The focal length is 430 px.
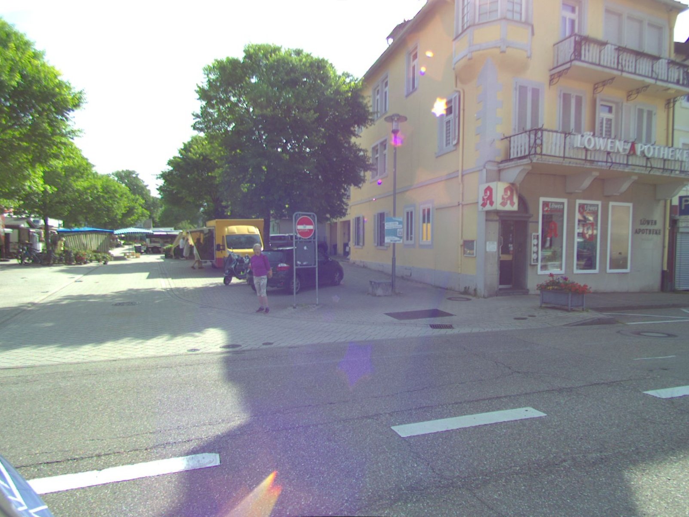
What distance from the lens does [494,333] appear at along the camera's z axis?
29.9ft

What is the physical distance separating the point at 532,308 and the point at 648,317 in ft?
9.80

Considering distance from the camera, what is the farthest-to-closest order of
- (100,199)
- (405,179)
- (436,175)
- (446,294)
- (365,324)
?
(100,199) → (405,179) → (436,175) → (446,294) → (365,324)

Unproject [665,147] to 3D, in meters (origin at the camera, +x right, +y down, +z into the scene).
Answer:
(10.77, -3.59, 14.37)

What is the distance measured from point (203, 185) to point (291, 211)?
1632cm

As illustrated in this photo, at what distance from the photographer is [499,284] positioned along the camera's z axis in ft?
44.8

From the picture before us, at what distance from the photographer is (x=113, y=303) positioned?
44.5ft

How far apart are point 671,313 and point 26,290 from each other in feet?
74.4

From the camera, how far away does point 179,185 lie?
101ft

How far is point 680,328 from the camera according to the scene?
9544 millimetres

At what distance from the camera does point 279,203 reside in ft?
53.3

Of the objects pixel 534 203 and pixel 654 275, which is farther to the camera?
pixel 654 275

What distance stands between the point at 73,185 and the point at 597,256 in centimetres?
3036

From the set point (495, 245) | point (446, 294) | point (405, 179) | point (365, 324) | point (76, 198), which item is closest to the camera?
point (365, 324)

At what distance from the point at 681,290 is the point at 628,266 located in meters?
3.14

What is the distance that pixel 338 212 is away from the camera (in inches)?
777

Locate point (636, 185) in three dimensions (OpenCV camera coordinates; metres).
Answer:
(10.77, -2.63, 15.84)

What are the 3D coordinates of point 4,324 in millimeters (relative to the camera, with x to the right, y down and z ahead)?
(-8117, 1529, 10249)

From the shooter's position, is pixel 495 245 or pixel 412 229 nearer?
pixel 495 245

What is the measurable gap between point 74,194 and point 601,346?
3226 cm

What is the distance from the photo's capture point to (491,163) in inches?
525

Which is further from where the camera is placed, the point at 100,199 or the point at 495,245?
the point at 100,199

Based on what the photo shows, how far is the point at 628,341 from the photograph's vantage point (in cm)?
790
